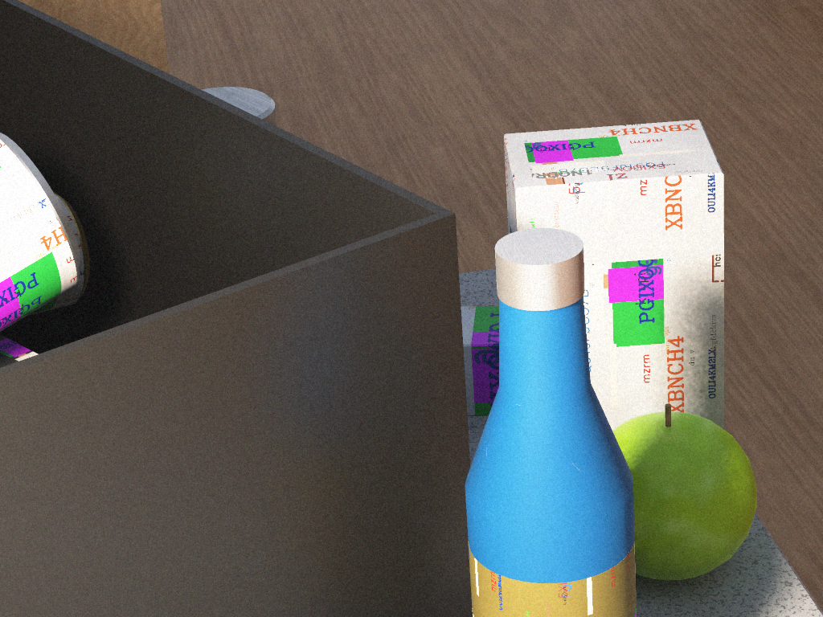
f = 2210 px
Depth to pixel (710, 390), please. 39.4 inches
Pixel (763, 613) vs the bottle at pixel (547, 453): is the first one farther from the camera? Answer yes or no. yes
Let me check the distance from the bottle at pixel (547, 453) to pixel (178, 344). 5.2 inches
